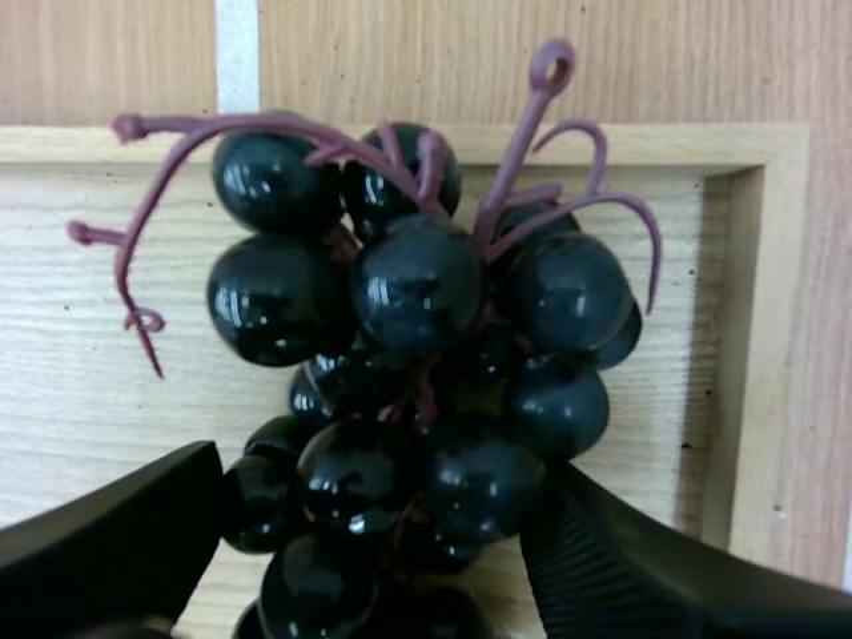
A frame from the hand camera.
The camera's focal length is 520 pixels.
one of the grapes how wide
(in cm) Leave out the unit.
1.9
what is distance of the grapes to the camera
(in cm) Leave out the unit.
7.1
